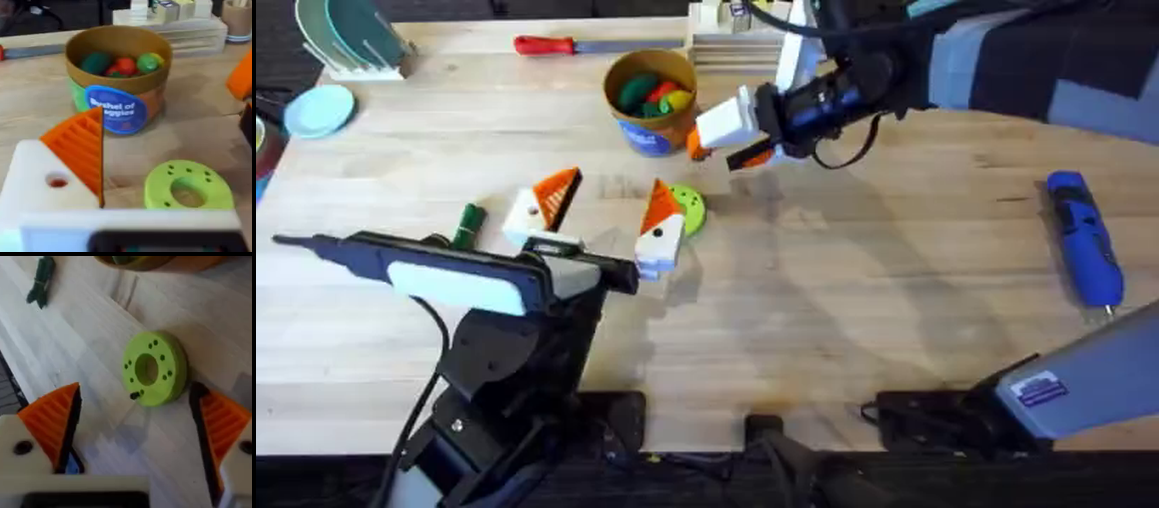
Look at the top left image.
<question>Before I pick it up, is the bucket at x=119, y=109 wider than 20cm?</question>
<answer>No</answer>
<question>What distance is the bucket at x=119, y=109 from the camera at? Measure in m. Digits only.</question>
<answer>0.368</answer>
